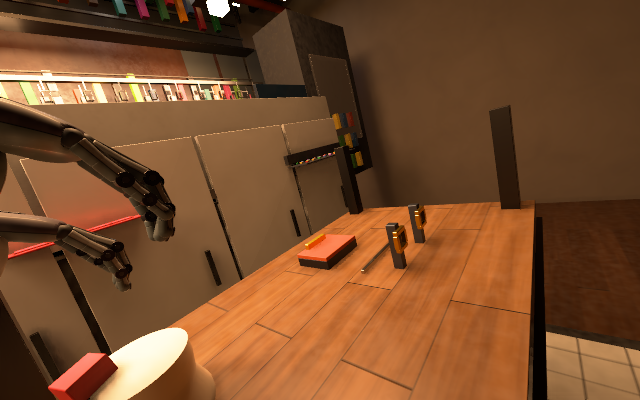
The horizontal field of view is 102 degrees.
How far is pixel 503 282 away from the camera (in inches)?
19.92

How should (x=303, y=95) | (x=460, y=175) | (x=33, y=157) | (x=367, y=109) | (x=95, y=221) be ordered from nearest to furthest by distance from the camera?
(x=33, y=157), (x=95, y=221), (x=303, y=95), (x=460, y=175), (x=367, y=109)

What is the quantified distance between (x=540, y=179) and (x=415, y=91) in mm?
1711

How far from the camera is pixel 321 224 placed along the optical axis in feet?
6.036

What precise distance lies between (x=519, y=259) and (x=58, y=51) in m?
3.431

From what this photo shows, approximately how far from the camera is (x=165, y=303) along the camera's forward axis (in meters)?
1.076

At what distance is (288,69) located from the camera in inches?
95.35

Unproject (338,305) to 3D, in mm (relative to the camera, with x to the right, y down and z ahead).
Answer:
(41, 232, 570)

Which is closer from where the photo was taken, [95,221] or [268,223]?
[95,221]

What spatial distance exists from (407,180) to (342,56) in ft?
6.083

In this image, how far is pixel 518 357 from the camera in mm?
353

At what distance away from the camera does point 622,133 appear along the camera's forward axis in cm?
233.6

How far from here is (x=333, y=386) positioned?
1.254 feet

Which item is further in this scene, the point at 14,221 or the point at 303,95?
the point at 303,95

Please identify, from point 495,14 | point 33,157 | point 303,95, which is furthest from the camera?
point 495,14

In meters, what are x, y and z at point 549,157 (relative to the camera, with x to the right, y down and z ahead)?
(2.381, -0.441, 2.692)

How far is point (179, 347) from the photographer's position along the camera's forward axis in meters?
0.390

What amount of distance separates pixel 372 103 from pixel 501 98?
5.008 ft

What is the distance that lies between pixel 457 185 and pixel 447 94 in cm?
112.2

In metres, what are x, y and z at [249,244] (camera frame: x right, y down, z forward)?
(-0.378, 0.239, 1.392)

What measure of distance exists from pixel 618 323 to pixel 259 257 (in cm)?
182.7

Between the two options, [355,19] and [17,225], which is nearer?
[17,225]

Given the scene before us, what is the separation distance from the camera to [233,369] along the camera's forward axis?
0.465 metres
